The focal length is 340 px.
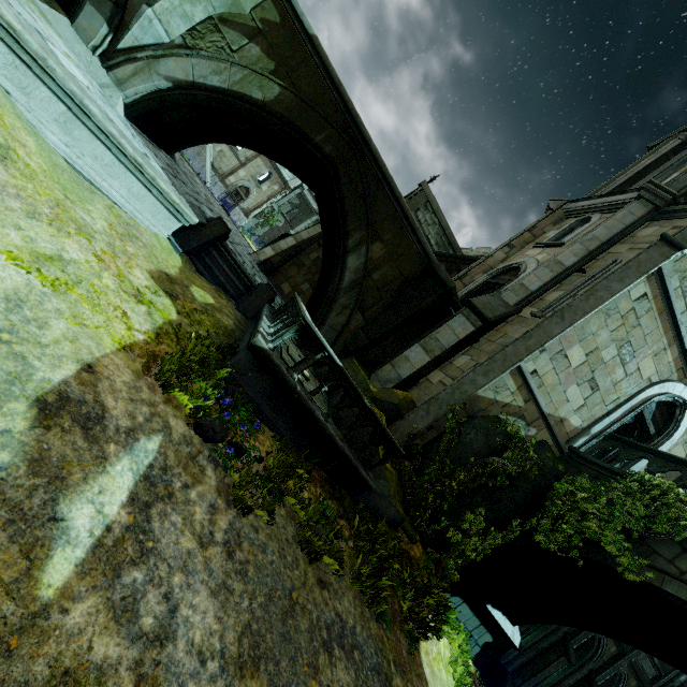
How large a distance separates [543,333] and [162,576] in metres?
9.39

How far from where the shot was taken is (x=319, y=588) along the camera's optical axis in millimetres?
4832

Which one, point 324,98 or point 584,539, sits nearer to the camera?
point 584,539

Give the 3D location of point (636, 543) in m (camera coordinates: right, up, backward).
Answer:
(6.39, -4.37, -7.50)

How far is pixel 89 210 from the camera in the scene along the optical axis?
5.74m

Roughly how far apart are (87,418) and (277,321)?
5273 millimetres

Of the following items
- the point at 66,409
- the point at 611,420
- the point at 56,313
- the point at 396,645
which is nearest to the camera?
the point at 66,409

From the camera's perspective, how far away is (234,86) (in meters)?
8.44

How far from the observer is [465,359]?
36.1 feet

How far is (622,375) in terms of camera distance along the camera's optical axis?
32.4 ft

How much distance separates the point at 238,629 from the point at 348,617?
2.29m

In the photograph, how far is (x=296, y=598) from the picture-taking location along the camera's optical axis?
4.33 metres

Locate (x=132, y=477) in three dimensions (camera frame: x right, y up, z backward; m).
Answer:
(-2.07, -1.31, -3.38)

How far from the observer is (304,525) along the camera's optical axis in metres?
5.29

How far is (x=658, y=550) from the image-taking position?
284 inches

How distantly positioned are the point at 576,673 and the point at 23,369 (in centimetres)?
2347

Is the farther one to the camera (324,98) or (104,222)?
(324,98)

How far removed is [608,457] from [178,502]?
41.5 ft

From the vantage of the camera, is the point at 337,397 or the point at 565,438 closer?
the point at 337,397

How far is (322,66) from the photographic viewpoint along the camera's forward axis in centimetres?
872

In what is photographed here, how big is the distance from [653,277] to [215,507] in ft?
38.4

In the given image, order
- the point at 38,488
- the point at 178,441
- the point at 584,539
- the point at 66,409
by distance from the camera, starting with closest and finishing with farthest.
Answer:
the point at 38,488 < the point at 66,409 < the point at 178,441 < the point at 584,539

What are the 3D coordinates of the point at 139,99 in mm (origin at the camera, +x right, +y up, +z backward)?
(-4925, 5882, -8273)
